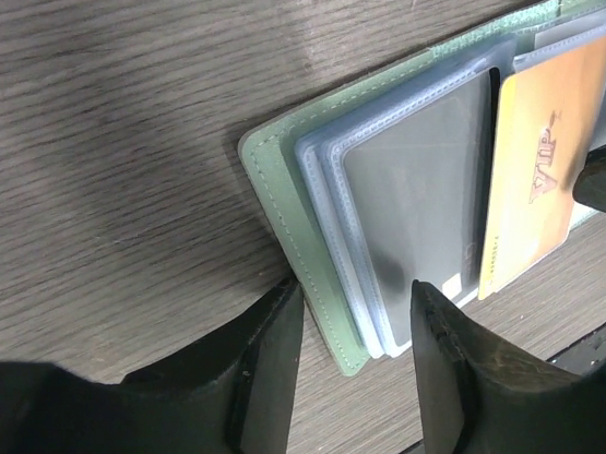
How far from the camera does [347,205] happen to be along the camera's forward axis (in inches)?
5.04

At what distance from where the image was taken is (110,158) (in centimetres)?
11.1

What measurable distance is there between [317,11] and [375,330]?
10.5 centimetres

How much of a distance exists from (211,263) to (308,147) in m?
0.044

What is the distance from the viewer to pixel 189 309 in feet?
0.463

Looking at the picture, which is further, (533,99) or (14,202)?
(533,99)

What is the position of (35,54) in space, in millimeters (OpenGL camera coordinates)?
(-50, 33, -95)

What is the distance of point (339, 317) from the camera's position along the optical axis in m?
0.162

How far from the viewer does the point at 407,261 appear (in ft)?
0.491

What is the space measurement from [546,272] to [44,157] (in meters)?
0.204

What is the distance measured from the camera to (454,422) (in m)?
0.073

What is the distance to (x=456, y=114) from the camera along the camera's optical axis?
129 millimetres

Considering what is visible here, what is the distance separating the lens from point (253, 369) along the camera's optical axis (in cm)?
8.3

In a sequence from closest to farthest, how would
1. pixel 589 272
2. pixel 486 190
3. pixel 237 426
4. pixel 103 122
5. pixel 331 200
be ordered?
1. pixel 237 426
2. pixel 103 122
3. pixel 331 200
4. pixel 486 190
5. pixel 589 272

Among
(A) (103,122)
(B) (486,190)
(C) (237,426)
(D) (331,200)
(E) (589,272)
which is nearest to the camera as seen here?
(C) (237,426)

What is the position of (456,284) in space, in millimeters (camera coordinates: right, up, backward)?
(56, -21, -167)

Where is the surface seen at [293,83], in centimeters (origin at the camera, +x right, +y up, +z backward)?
(-0.2, 3.5, -11.7)

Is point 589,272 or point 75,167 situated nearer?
point 75,167

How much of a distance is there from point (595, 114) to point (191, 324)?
0.499 ft

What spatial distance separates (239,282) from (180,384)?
0.073 metres

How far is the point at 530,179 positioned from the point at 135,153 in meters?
0.122

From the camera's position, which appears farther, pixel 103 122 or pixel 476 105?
pixel 476 105

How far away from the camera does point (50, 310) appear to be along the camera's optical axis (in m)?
0.124
